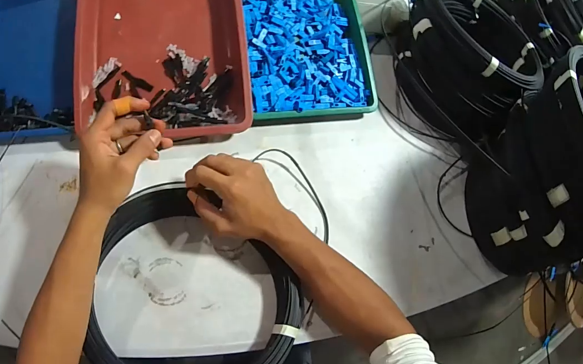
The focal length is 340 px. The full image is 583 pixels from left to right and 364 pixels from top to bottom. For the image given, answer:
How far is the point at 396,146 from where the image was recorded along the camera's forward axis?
591 millimetres

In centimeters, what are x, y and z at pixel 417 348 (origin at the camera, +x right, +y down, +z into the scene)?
(16.1, 19.6, 35.5)

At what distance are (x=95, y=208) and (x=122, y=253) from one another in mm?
122

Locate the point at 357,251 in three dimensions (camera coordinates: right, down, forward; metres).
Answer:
(0.101, 0.104, 0.503)

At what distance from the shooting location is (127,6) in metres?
0.473

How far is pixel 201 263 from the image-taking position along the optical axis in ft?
1.440

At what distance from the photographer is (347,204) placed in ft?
1.735

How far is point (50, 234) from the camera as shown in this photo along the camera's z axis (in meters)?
0.387

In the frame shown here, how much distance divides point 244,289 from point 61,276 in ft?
0.767

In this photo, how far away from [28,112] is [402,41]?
70.7cm

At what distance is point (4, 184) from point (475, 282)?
31.04 inches

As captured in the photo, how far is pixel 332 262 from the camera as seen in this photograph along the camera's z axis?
405 mm

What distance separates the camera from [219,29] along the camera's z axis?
1.716ft

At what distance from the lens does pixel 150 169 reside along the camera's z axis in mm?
464

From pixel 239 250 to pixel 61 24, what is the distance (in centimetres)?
50.1

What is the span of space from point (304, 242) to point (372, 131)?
0.272 m

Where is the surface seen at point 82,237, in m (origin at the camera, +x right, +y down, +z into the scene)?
(-0.209, 0.062, 0.302)

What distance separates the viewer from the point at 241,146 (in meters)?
0.520
